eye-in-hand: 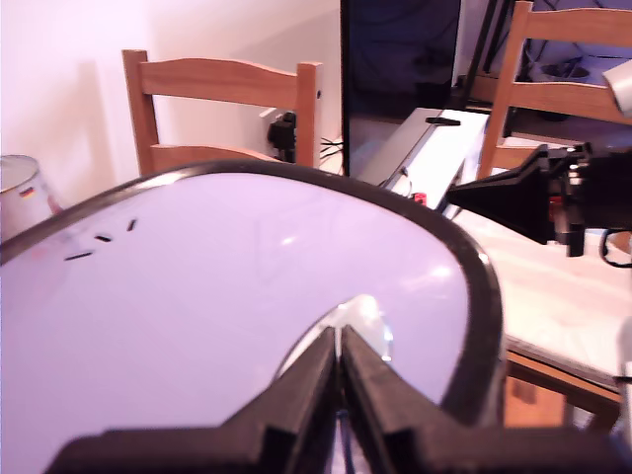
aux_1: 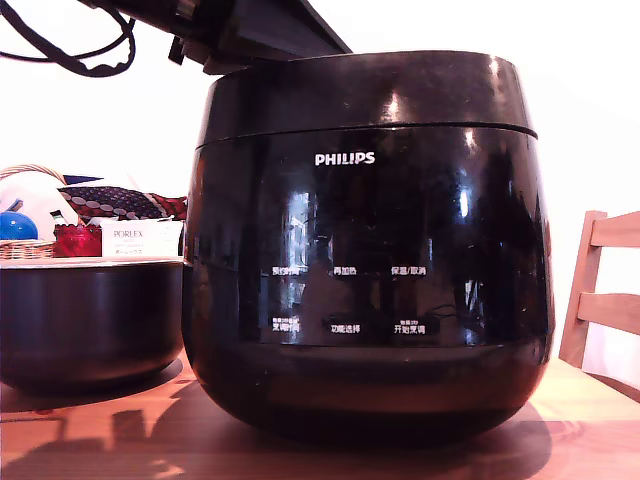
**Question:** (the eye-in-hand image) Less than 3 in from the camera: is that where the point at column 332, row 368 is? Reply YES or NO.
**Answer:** NO

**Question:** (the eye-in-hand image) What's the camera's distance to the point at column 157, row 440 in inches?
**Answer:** 2.2 in

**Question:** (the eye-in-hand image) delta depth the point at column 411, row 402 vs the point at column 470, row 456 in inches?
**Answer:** 1.3 in

